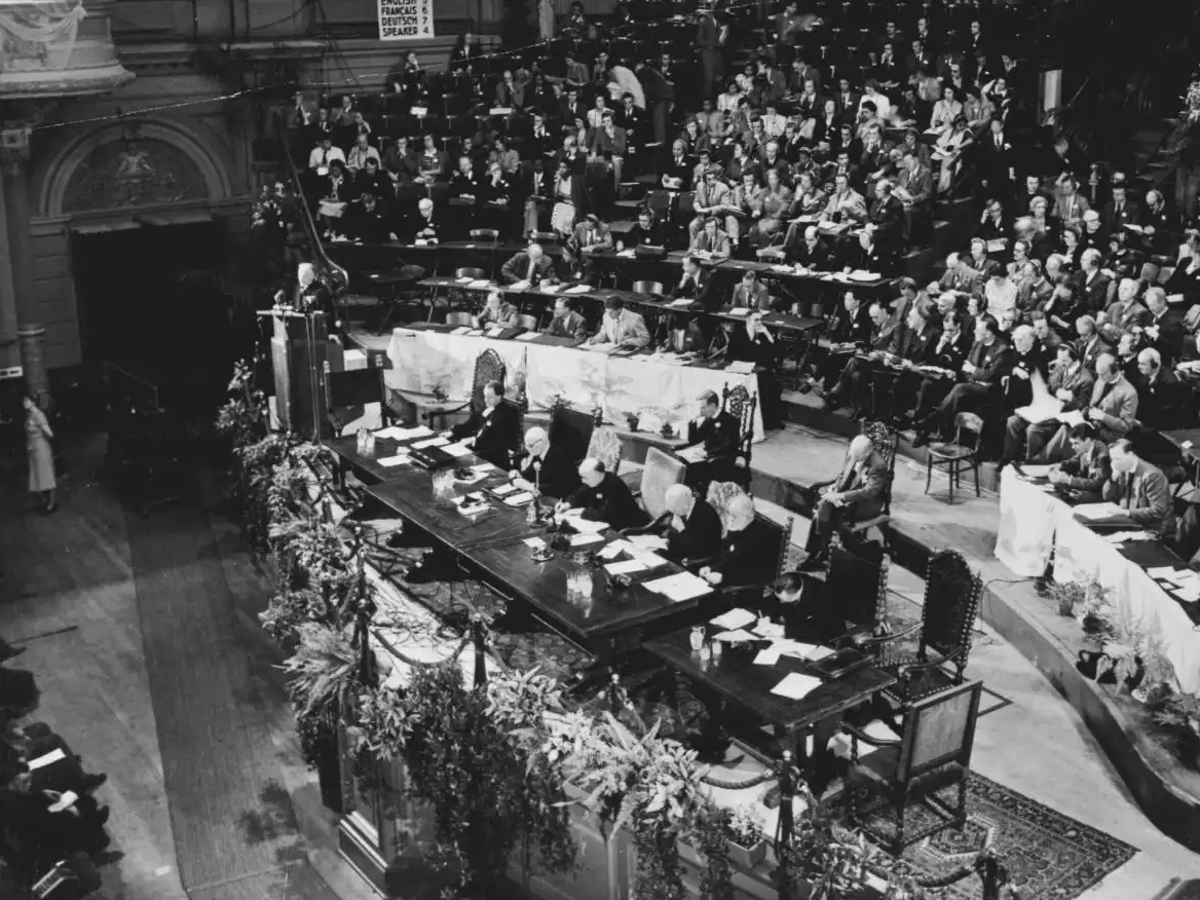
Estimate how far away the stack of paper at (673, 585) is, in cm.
875.8
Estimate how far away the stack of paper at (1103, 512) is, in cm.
1002.3
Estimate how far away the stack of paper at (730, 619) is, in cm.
827.3
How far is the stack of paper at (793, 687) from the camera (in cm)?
755.9
